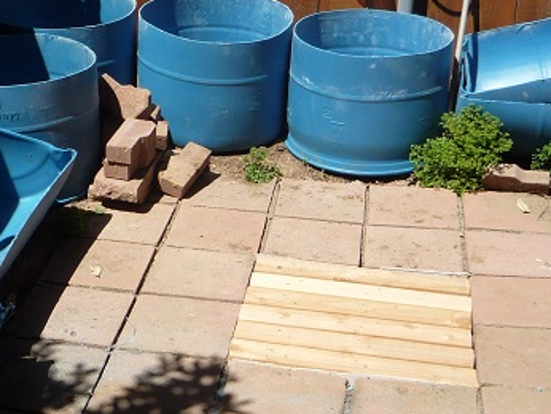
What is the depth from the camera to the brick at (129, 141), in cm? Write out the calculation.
Edge pixels: (133, 118), (133, 171)
Real size parallel to the image plane ≈ 18.8 cm
Apparent size = 171 − 118 = 53 px
Focal length ≈ 1100 px
Distance from the camera = focal length × real size / apparent size = 1100 × 18.8 / 53 = 390.2 cm
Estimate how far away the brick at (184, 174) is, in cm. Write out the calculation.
Edge pixels: (201, 145), (166, 195)
Real size parallel to the image plane ≈ 21.5 cm
Apparent size = √((201 − 166)² + (195 − 145)²) = 61 px
Distance from the camera = focal length × real size / apparent size = 1100 × 21.5 / 61 = 387.7 cm
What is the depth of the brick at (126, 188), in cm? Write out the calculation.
Edge pixels: (90, 184), (153, 185)
Real size parallel to the image plane ≈ 21.6 cm
Apparent size = √((153 − 90)² + (185 − 184)²) = 63 px
Distance from the camera = focal length × real size / apparent size = 1100 × 21.6 / 63 = 377.1 cm
